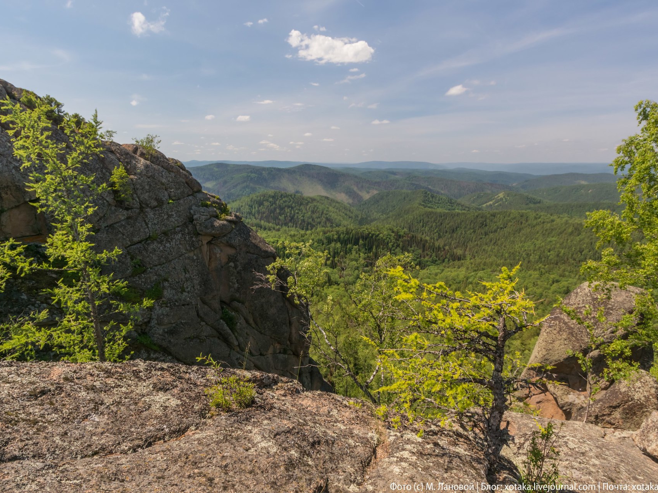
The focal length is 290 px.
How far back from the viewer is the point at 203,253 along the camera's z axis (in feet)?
84.1

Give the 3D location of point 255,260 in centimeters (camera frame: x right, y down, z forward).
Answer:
(-748, 140, 2842)

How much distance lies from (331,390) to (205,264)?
21740 mm

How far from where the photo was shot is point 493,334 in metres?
6.67

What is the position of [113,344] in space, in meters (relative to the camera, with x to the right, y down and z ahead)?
(-10.70, 4.85, 13.67)

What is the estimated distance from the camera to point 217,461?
535cm

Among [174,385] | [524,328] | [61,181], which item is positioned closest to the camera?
[524,328]

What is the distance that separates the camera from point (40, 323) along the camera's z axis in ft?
55.1

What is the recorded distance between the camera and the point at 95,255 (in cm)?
1271

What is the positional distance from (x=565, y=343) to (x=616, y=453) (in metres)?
14.7

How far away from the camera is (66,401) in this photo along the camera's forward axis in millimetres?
6025

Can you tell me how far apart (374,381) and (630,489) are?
32.7 meters

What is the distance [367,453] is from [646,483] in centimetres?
843

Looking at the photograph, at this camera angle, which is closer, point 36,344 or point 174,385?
point 174,385

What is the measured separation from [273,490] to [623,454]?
11789 mm

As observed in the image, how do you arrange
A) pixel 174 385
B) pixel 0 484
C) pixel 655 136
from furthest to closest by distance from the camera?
pixel 655 136 > pixel 174 385 > pixel 0 484

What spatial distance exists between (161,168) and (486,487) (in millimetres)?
29118

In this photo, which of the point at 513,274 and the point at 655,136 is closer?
the point at 513,274

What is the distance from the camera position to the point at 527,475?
666 centimetres

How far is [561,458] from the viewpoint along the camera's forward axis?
862cm

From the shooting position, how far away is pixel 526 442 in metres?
8.96

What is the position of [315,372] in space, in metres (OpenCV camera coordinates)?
(-1.63, 13.98, 31.80)

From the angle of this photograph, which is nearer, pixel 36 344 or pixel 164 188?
pixel 36 344
